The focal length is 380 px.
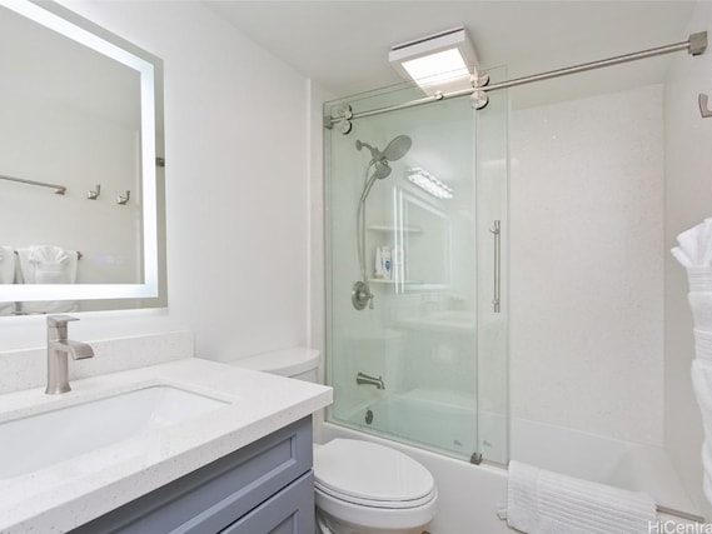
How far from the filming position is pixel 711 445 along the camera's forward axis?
0.75 m

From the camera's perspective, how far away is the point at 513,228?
96.0 inches

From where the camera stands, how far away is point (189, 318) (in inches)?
55.8

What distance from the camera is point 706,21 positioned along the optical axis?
1371mm

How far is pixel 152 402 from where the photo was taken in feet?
3.47

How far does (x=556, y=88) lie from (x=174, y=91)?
76.0 inches

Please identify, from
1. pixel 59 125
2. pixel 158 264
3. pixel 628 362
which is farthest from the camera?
pixel 628 362

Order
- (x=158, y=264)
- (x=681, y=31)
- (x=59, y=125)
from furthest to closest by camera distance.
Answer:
(x=681, y=31) → (x=158, y=264) → (x=59, y=125)

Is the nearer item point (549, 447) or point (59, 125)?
point (59, 125)

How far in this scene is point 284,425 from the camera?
2.84 feet

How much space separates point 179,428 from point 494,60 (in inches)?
79.0

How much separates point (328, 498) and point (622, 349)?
71.3 inches

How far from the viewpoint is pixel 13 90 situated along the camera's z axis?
0.97 meters

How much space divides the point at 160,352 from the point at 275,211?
86 cm

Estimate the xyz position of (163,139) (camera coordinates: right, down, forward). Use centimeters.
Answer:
(-67, -44, 132)

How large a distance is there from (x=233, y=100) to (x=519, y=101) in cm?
167

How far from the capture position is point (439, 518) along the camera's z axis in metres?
1.69

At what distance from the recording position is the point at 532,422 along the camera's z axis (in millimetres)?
2294

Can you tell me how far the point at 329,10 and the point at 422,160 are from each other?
85cm

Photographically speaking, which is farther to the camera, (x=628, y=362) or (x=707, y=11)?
(x=628, y=362)

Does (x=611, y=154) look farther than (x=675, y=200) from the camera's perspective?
Yes

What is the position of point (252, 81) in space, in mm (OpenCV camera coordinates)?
(-471, -837, 1726)

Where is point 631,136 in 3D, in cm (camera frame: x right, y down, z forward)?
(151, -71, 213)
